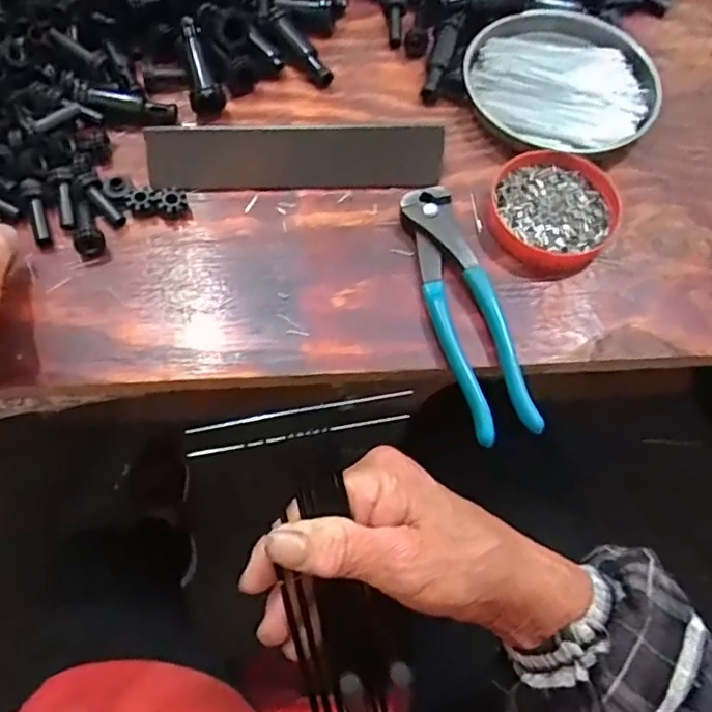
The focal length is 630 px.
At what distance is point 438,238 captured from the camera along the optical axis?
389 mm

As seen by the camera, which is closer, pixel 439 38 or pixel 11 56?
pixel 11 56

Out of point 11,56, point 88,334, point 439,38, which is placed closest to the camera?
point 88,334

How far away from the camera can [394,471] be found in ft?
0.93

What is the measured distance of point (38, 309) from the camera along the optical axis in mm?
368

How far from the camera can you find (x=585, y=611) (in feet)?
0.93

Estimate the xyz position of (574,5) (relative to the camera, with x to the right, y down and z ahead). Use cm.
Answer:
(17.0, -27.3, 49.1)

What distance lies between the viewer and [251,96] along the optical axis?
453mm

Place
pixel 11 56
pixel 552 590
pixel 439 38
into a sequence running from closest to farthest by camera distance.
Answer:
pixel 552 590 < pixel 11 56 < pixel 439 38

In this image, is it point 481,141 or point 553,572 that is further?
point 481,141

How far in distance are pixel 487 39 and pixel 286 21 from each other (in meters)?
0.15

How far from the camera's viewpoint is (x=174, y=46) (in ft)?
1.48

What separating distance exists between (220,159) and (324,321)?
0.14 metres

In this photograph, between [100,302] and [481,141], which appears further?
[481,141]

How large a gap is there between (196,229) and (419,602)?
26.4 centimetres

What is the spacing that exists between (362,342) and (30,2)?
325mm

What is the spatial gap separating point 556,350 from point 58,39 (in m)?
0.39

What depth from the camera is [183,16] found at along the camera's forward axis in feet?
1.45

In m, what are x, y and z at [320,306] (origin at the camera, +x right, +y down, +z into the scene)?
(-0.022, -0.030, 0.382)

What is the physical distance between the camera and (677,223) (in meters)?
0.42

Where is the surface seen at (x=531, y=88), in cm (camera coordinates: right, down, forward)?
(12.3, -18.9, 44.4)

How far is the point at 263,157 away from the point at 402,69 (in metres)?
0.13

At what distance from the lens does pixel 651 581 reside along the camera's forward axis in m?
0.28
